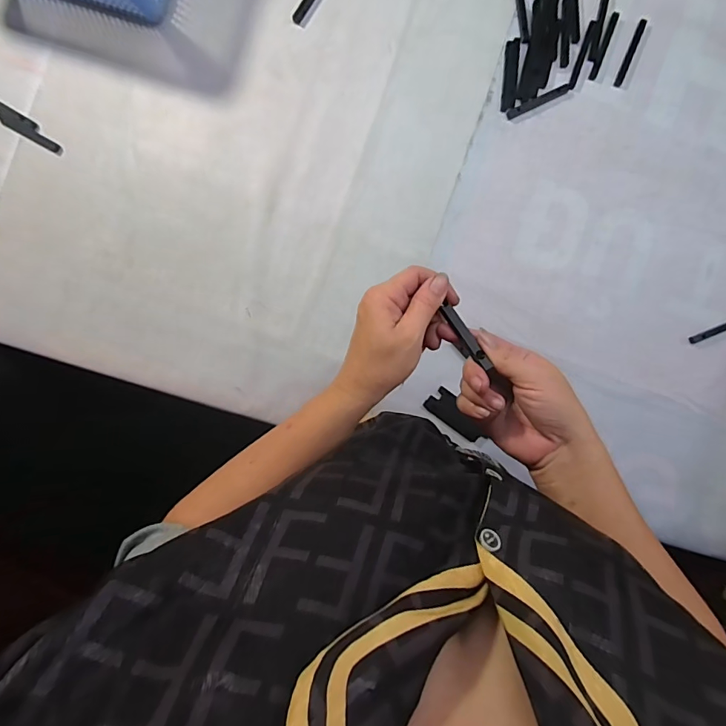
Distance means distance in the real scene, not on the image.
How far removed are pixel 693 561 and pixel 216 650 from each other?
0.618 m

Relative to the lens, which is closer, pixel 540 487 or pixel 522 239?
pixel 540 487

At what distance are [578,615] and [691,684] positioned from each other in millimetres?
51

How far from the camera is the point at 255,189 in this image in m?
0.527

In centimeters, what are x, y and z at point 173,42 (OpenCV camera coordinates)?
(-22.1, -37.8, 54.1)

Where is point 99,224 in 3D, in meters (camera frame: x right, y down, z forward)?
(-0.307, -0.162, 0.538)

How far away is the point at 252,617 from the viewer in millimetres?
207

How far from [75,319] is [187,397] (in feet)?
0.514

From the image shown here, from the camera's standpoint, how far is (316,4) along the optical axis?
1.709 feet

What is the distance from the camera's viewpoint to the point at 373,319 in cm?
32.5

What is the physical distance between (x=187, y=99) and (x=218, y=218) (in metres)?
0.145

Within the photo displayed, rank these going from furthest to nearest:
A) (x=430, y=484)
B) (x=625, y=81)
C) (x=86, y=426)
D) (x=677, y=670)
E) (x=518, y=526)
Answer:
(x=86, y=426), (x=625, y=81), (x=430, y=484), (x=518, y=526), (x=677, y=670)

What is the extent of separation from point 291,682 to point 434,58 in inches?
24.11

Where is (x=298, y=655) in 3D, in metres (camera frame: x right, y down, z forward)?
(-0.027, 0.127, 0.189)

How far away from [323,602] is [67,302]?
1.628ft

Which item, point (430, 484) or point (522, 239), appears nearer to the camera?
point (430, 484)

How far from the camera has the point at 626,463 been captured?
514mm

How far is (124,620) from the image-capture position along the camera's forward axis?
0.190 meters

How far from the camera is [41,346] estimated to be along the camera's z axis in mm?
527

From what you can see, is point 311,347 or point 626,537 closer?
point 626,537

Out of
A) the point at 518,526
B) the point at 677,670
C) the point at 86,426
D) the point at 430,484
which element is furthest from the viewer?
the point at 86,426

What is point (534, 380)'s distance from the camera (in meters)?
0.308

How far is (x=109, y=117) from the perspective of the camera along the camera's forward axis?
0.537 meters
